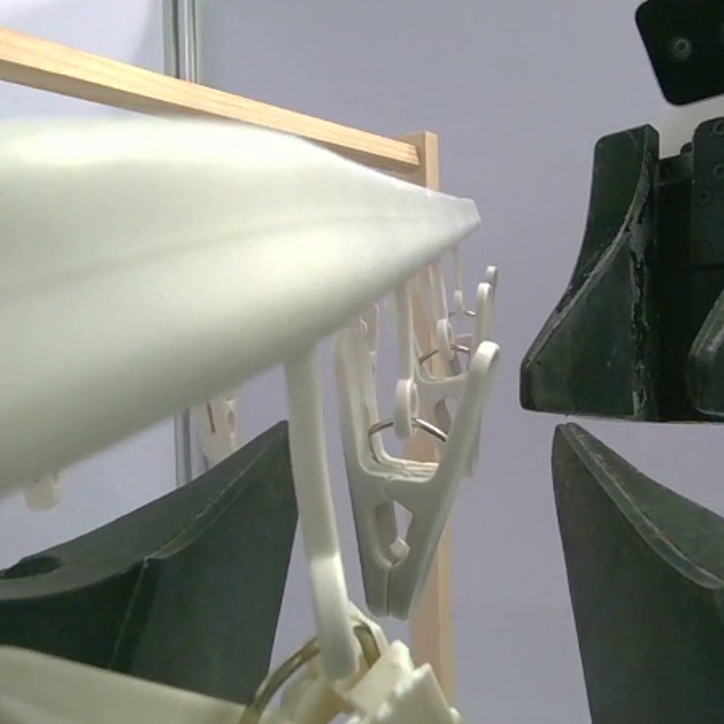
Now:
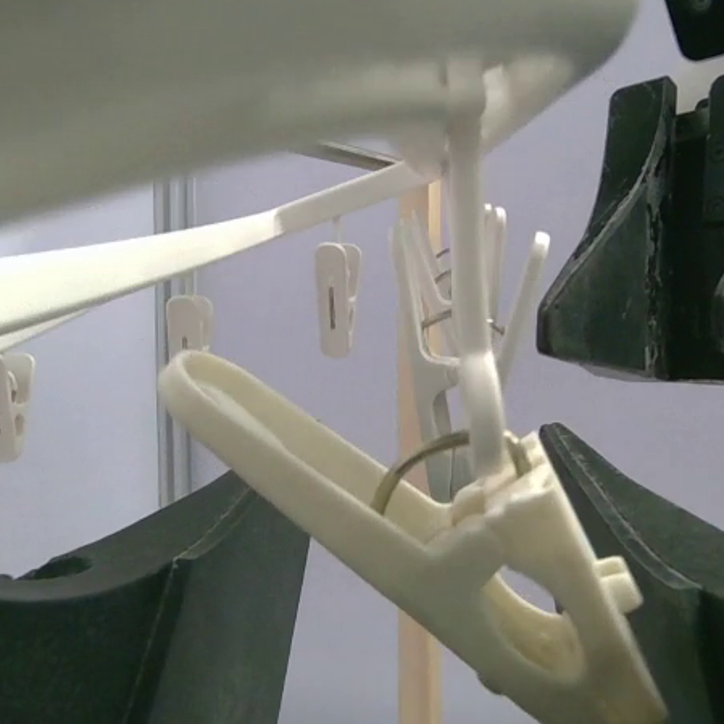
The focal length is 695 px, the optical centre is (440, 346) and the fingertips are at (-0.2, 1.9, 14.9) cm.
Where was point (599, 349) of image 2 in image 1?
[583, 399]
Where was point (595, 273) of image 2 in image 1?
[577, 326]
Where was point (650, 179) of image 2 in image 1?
[633, 227]
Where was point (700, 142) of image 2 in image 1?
[685, 186]
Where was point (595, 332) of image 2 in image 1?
[579, 384]
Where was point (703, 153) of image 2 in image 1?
[688, 197]
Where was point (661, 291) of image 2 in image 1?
[649, 335]
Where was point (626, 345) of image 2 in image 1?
[612, 393]
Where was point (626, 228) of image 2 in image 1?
[608, 279]
